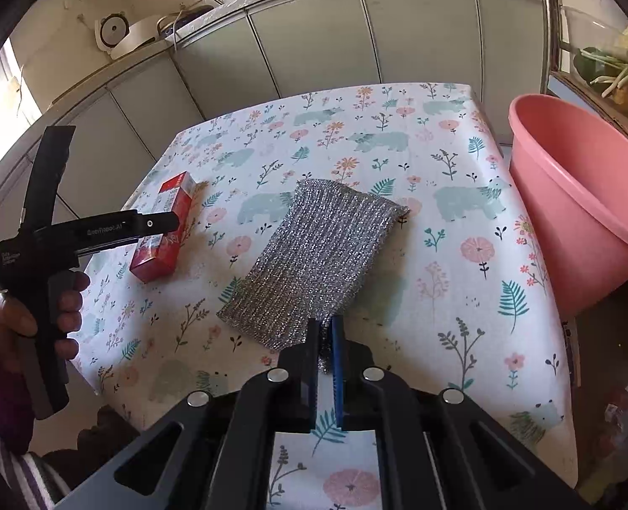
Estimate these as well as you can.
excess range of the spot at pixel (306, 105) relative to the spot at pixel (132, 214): 181 mm
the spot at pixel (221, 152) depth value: 325 mm
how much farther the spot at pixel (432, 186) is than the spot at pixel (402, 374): 71 mm
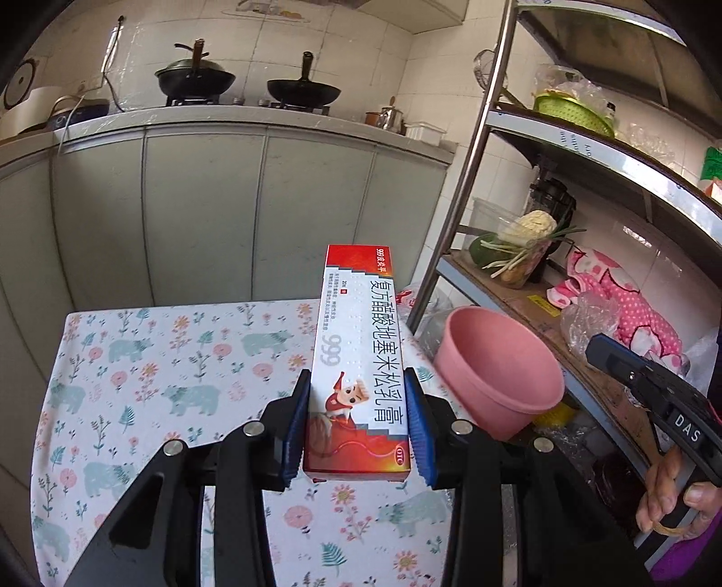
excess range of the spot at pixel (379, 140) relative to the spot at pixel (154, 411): 663 mm
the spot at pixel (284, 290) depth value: 1090 mm
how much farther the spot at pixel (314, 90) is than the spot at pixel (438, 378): 474 mm
